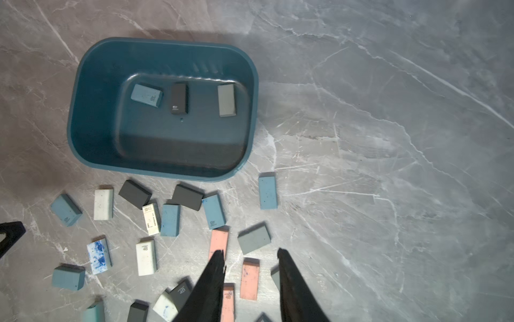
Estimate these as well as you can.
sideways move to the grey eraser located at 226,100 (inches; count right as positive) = -1.6
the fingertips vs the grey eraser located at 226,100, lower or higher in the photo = lower
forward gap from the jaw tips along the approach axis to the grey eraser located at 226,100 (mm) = 223
